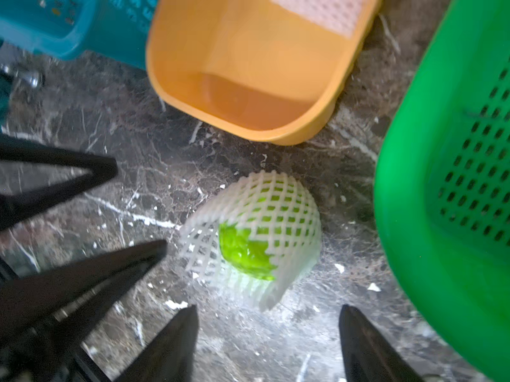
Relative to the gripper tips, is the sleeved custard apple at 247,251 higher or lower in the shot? higher
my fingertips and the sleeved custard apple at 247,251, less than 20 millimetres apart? no
